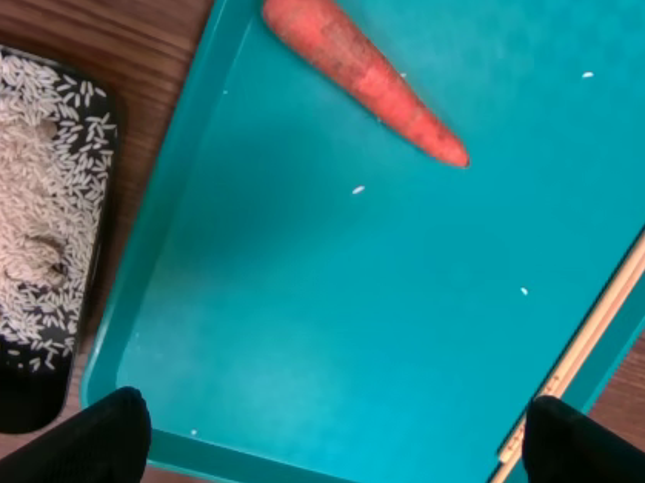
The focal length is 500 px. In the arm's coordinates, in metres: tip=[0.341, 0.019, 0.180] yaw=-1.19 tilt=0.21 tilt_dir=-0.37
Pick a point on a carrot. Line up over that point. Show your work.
Carrot: at (308, 20)
Going straight down, the gripper lands at: (289, 197)
Error right in the image ~ 0.008 m
Error up in the image ~ 0.085 m
Image right, in the arm's axes = (cos(yaw), sin(yaw)) = (cos(-1.19), sin(-1.19)) = (0.372, -0.928)
Image up, in the arm's axes = (-sin(yaw), cos(yaw)) = (0.928, 0.372)
Move = error right * image right + error up * image up = 0.008 * (0.372, -0.928) + 0.085 * (0.928, 0.372) = (0.082, 0.024) m
New position = tip + move = (0.341, 0.019) + (0.082, 0.024) = (0.423, 0.043) m
Distance to move = sqrt(0.082**2 + 0.024**2) = 0.085 m
Lined up before the move (within 0.02 m)? 0.085 >= 0.02, so no
